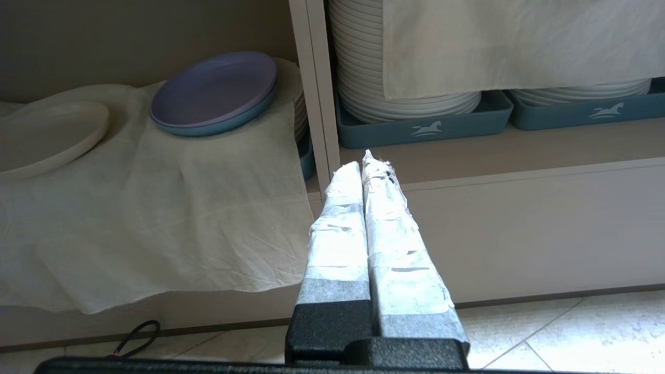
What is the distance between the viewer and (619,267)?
610 millimetres

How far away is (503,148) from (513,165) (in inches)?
1.46

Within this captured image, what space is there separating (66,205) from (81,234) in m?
0.045

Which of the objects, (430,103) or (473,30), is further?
(430,103)

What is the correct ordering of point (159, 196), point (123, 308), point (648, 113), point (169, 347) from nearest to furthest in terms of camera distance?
point (159, 196), point (648, 113), point (123, 308), point (169, 347)

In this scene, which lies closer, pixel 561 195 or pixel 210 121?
pixel 210 121

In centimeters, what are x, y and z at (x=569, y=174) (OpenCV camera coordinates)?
(32.2, -2.0, 45.4)

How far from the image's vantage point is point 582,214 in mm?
508

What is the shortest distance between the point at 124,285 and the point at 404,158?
0.470m

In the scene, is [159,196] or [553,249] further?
[553,249]

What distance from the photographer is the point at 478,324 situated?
26.19 inches

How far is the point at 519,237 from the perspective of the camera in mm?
533

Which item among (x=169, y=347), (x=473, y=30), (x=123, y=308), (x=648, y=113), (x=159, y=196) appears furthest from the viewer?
(x=169, y=347)

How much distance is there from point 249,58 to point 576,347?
2.565ft

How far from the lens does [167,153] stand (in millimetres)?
452

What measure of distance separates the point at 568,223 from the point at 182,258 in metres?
0.590

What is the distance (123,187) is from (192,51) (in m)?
0.320

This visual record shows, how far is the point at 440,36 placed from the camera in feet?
1.349

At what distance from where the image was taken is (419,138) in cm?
50.2

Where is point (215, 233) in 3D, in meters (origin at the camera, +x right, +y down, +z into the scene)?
(-0.167, 0.063, 0.470)

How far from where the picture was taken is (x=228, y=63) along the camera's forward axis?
55.8cm

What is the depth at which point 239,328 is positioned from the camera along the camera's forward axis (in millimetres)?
719

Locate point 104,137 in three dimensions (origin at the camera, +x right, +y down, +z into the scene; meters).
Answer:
(-0.347, -0.078, 0.503)
